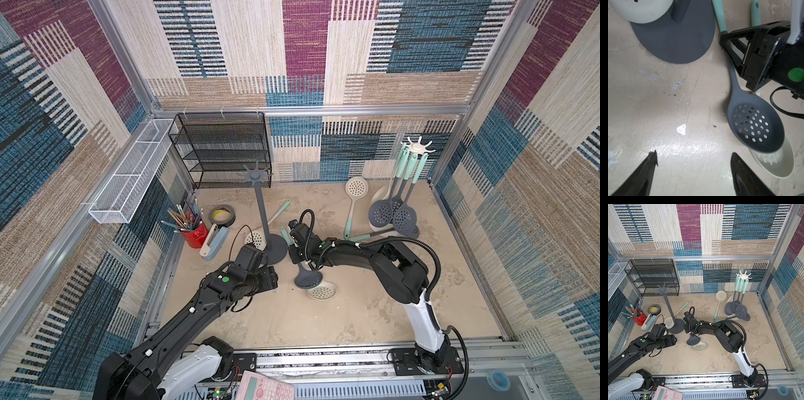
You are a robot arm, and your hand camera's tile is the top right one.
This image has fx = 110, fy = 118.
required gripper move to reach the cream skimmer near (776, 163): right: 15 cm, down: 11 cm, forward: 7 cm
the dark skimmer near (755, 123) side relative to gripper (left/right): right
the dark skimmer near (755, 123) distance from lens: 20 cm
